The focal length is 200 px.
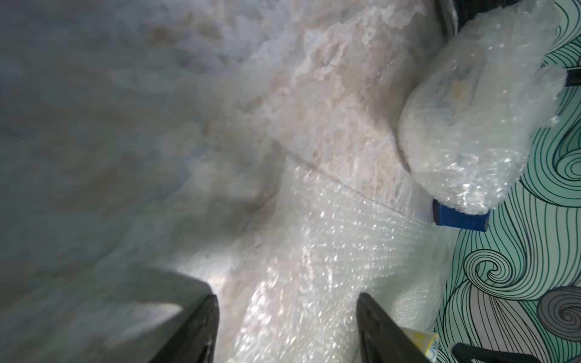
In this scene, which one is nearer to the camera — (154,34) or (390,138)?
(154,34)

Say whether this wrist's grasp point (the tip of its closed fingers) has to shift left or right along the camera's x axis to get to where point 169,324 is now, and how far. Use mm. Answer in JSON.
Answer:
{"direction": "left", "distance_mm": 50}

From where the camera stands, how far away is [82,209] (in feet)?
0.209

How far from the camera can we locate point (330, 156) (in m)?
0.134

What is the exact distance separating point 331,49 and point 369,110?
57 mm

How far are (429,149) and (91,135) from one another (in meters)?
0.201

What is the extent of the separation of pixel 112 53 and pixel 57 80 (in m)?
0.016

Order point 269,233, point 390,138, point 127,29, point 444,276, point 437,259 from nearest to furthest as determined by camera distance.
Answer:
point 127,29
point 269,233
point 390,138
point 437,259
point 444,276

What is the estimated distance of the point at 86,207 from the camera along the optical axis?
64mm

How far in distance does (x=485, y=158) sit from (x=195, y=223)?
7.65 inches

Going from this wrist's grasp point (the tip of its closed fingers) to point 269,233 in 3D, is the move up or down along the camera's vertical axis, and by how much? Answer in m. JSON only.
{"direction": "up", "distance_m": 0.025}

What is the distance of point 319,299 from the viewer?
152mm

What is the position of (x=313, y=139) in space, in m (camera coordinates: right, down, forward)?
(0.016, -0.025, 0.122)

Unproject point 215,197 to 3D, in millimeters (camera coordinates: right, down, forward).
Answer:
(-32, 6, 90)

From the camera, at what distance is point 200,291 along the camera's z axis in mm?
93

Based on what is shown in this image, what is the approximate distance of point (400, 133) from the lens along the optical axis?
0.179 meters

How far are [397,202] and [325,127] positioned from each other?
14.3 centimetres

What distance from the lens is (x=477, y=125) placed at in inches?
5.60

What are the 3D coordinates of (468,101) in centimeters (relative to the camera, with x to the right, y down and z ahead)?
(12.8, -5.4, 14.3)

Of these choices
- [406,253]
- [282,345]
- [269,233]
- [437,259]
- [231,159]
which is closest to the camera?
[231,159]

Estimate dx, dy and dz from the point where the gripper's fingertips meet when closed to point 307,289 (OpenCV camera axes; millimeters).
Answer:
(15, 19, 47)

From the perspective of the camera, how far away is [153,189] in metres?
0.075

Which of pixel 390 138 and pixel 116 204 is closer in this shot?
pixel 116 204

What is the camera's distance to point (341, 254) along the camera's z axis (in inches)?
6.38

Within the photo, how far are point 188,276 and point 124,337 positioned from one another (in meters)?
0.028

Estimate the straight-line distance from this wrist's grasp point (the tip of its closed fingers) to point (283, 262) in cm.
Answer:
2.9

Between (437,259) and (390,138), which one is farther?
(437,259)
